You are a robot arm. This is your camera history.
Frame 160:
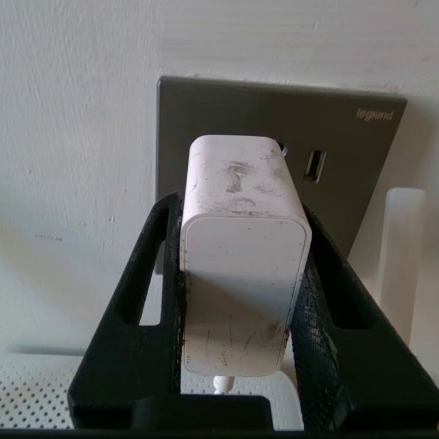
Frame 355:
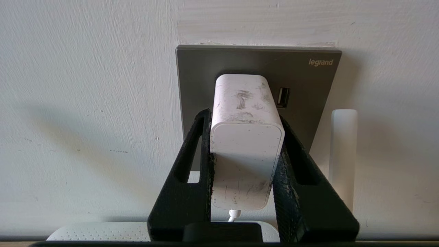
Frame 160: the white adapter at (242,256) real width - 3.1 centimeters
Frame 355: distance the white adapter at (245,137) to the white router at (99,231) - 18.4 centimeters
